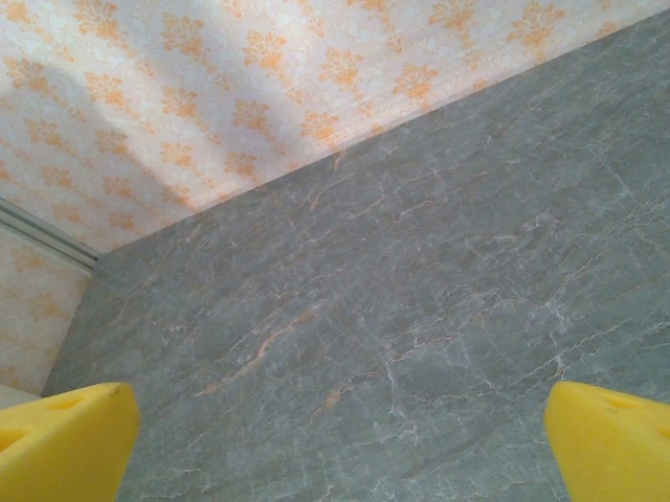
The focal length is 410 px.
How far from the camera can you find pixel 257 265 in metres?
0.539

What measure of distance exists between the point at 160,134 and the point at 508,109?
46.6 centimetres

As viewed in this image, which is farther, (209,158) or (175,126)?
(209,158)

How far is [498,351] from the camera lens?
328mm

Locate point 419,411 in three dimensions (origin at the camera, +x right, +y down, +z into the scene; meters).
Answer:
(0.066, 0.135, 0.335)

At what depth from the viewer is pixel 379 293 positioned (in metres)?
0.417

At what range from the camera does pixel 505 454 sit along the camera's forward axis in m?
0.289

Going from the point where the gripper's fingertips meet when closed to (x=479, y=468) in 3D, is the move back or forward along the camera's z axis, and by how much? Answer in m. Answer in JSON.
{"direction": "forward", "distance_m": 0.199}

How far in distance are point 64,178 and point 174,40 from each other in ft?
1.116

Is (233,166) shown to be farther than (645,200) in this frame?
Yes

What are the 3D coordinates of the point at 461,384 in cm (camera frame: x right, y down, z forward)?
(9.8, 11.1, 32.9)

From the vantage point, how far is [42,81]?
523 millimetres

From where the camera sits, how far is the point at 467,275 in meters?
0.378

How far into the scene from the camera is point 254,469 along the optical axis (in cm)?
38.3

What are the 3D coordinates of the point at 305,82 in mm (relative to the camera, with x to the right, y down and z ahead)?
(-43, -210, 518)

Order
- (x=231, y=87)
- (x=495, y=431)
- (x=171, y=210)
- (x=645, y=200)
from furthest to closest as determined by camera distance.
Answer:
(x=171, y=210) → (x=231, y=87) → (x=645, y=200) → (x=495, y=431)

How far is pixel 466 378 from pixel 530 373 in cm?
4.8

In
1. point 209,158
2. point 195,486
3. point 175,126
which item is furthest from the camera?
point 209,158

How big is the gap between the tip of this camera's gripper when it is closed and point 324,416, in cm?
30.7

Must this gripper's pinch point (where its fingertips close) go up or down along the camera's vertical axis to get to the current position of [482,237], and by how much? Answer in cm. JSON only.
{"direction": "up", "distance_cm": 4.4}

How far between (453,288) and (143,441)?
0.397 meters

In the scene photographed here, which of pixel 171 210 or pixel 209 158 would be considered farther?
pixel 171 210

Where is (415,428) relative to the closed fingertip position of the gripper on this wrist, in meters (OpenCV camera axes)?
(0.061, 0.111, 0.236)

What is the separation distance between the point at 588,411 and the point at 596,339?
0.861 feet

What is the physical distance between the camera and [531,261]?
0.353m

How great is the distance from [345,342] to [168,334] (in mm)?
286

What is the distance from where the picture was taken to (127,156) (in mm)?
621
